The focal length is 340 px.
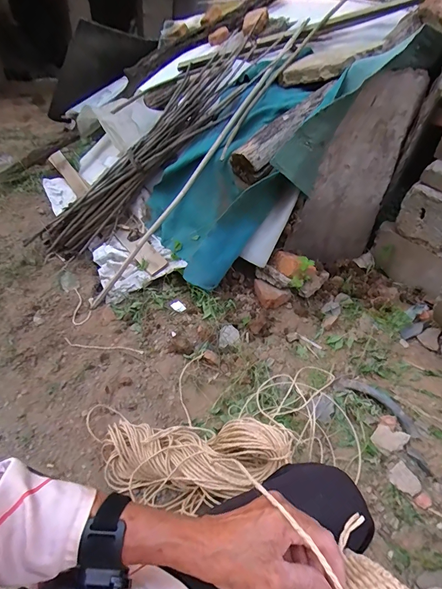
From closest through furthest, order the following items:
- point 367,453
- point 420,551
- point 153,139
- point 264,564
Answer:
1. point 264,564
2. point 420,551
3. point 367,453
4. point 153,139

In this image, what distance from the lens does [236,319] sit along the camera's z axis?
119.0 centimetres

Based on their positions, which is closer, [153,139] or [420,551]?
[420,551]

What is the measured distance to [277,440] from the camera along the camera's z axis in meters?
0.678

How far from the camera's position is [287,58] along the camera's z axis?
4.527ft

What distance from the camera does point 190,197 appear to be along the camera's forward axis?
1.359 metres

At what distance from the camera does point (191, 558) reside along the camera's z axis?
274 millimetres

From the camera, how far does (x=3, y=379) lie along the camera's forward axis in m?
1.033

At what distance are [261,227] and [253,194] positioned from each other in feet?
0.448

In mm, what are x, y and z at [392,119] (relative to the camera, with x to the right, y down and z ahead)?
(581, -593, 1148)

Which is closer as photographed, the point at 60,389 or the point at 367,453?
the point at 367,453

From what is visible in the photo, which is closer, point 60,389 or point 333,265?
point 60,389

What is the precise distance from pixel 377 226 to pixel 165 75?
131.1 cm

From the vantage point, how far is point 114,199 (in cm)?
143.6

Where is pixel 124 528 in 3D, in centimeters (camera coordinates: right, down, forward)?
(-8.3, 19.9, 28.6)

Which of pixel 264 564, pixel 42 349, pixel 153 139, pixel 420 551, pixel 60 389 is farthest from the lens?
pixel 153 139

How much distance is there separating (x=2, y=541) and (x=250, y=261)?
107.0 cm

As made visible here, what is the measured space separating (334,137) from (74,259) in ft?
3.673

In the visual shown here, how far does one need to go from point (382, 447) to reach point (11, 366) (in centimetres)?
111.8

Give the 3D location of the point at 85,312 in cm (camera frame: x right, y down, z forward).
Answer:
(-50.5, 6.6, 125.2)

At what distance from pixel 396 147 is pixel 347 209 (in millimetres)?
261

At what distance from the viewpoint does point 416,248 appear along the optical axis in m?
1.323

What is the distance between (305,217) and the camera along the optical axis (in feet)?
4.104
